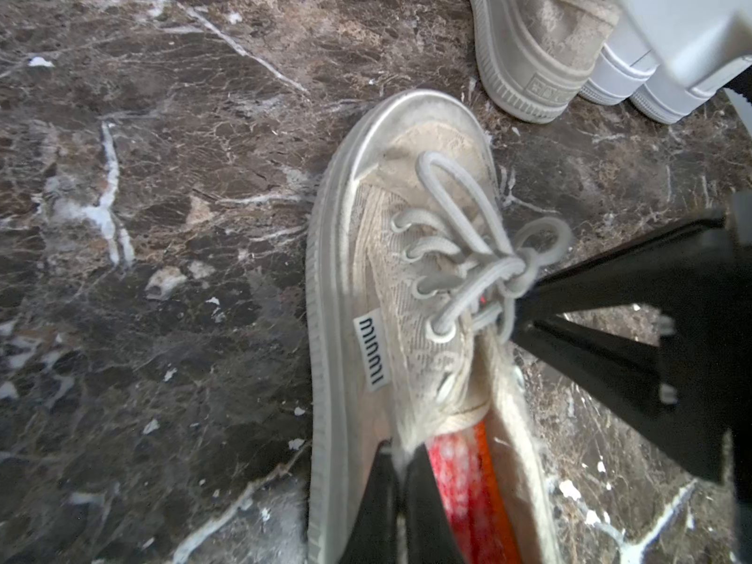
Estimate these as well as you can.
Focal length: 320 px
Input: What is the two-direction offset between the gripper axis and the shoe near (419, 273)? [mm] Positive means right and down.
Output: (8, -40)
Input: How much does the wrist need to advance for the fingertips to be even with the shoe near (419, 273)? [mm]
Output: 32
